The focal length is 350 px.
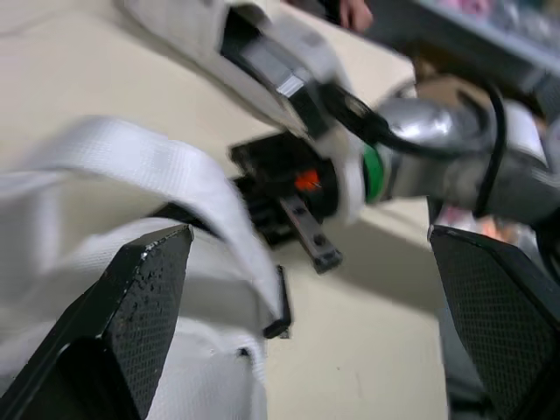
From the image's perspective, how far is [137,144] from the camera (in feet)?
0.393

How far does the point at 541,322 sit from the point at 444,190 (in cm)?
18.0

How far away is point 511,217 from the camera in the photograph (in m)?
0.221

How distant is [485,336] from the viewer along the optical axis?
0.245 ft

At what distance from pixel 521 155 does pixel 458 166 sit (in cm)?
3.4

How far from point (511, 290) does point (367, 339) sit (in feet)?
0.568

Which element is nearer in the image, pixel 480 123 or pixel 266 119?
pixel 480 123

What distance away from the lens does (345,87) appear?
147 millimetres

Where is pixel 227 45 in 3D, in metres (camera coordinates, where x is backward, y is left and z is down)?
(-0.346, 0.055, -0.167)

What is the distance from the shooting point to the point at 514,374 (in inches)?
2.58

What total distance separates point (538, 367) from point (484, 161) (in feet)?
0.570

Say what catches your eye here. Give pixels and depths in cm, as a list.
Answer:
- raised white strap (150, 161): 11.9 cm

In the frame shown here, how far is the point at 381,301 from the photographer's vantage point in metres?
0.250

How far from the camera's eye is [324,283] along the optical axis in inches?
9.49

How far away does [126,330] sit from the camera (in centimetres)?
6.3

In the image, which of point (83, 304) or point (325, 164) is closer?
point (83, 304)

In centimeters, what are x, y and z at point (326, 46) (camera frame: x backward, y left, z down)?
(-14.5, -1.9, -6.9)

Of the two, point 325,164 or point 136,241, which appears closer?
point 136,241
